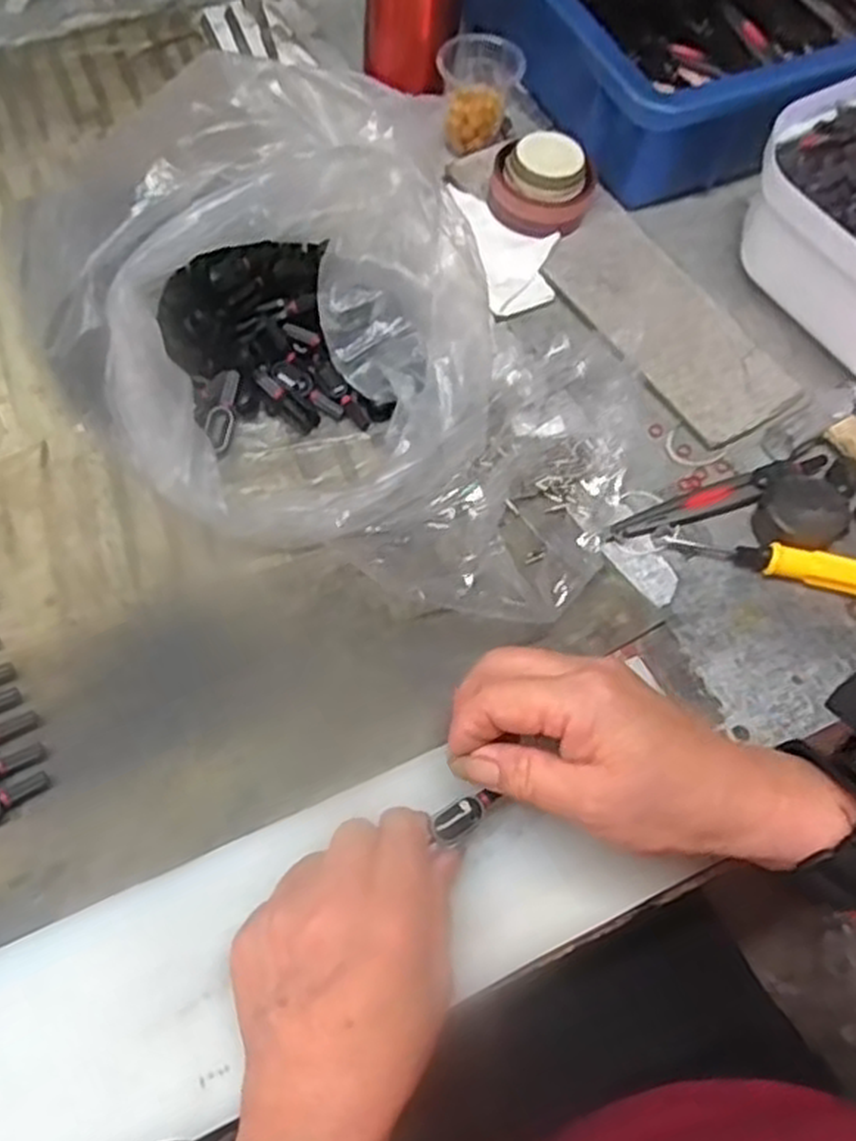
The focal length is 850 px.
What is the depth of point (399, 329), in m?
0.363
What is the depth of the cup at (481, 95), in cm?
53.0
